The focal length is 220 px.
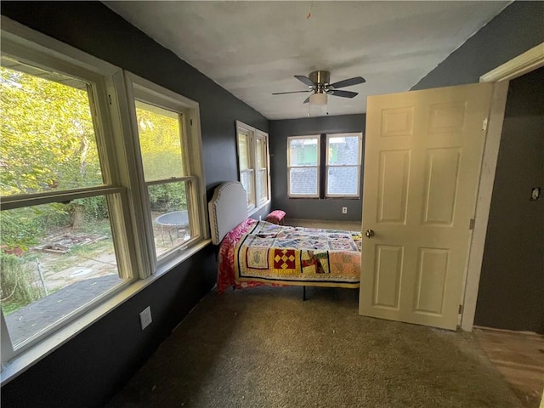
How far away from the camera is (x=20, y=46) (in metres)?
1.00

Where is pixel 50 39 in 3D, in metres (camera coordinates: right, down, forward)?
(-1.07, -0.79, 1.04)

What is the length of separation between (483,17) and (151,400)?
3256 mm

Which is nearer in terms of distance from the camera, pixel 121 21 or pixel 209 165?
pixel 121 21

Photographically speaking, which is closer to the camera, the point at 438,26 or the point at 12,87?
the point at 12,87

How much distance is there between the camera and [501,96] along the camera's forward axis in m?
1.47

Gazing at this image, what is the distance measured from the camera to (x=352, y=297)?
237 cm

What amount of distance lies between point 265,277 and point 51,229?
1714 mm

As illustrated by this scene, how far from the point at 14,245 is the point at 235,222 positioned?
1.98 meters

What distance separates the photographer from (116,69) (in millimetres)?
1370

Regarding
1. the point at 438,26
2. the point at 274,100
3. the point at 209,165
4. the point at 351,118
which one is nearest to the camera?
the point at 438,26

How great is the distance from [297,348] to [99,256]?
157cm

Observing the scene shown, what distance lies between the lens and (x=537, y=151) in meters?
1.48

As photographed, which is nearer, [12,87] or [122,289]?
[12,87]

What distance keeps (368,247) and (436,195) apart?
2.17ft

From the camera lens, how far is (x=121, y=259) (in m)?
1.55

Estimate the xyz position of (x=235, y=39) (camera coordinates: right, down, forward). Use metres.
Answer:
(-0.28, -1.25, 1.65)

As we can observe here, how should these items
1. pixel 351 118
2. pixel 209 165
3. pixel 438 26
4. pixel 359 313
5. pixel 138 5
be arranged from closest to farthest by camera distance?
pixel 138 5
pixel 438 26
pixel 359 313
pixel 209 165
pixel 351 118

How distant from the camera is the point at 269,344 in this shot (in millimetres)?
1745

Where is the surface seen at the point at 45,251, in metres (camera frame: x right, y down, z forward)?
(-1.18, 0.25, 1.13)

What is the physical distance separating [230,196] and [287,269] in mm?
1139

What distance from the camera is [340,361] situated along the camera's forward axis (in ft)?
5.18

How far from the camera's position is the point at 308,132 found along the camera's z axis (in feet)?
15.7
